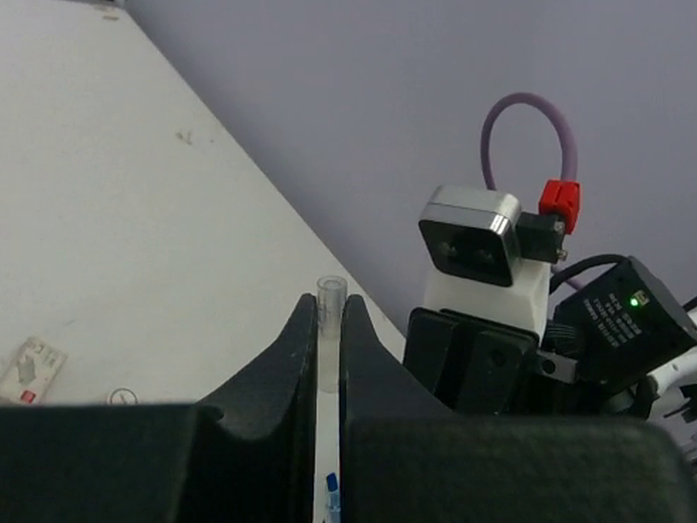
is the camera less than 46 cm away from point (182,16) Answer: No
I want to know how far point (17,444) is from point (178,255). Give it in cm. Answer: Around 58.3 cm
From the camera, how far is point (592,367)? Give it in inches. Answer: Around 11.4 in
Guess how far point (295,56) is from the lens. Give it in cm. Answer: Around 78.9 cm
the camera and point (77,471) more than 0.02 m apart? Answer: Yes
